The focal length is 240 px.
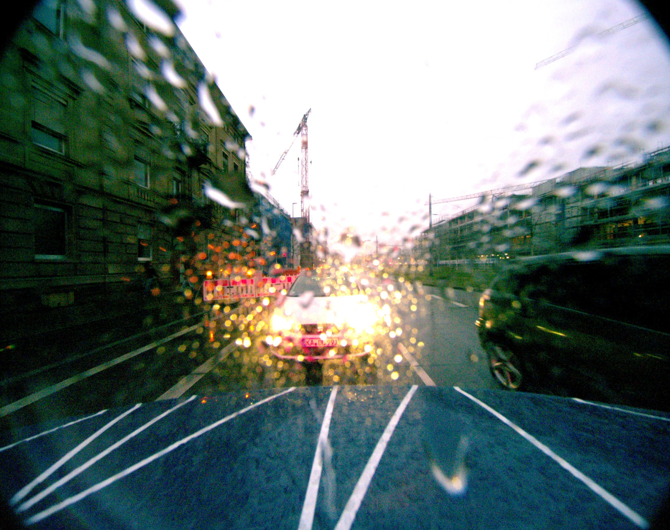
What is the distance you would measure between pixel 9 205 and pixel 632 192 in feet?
204

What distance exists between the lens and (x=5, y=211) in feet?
21.9

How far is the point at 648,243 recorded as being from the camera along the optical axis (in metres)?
34.6

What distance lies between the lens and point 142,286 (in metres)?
10.6

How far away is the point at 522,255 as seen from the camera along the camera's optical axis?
51.9m

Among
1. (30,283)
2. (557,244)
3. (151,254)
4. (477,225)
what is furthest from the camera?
(477,225)

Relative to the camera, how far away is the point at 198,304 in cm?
1020

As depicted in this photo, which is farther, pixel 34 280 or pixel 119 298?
pixel 119 298

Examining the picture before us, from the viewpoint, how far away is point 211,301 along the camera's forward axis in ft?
33.5

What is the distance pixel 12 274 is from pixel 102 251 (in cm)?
272

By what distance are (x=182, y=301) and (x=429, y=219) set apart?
25509mm

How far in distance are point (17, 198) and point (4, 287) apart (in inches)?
103

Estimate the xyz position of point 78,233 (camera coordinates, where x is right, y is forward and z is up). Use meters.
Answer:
(-9.42, 8.60, 1.25)

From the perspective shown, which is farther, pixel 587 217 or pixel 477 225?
pixel 477 225

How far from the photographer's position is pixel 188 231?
48.2ft

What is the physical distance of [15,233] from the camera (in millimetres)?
6895

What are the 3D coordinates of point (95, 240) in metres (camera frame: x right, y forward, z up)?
(-9.38, 9.16, 1.05)

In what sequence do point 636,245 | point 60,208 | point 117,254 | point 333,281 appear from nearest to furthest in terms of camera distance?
point 333,281 < point 60,208 < point 117,254 < point 636,245

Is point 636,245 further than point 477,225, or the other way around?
point 477,225

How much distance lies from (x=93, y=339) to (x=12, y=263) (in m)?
4.21

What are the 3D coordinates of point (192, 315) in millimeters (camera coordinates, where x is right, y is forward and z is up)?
(-5139, 8381, -1688)

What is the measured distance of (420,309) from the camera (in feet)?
26.5

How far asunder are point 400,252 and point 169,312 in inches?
1519
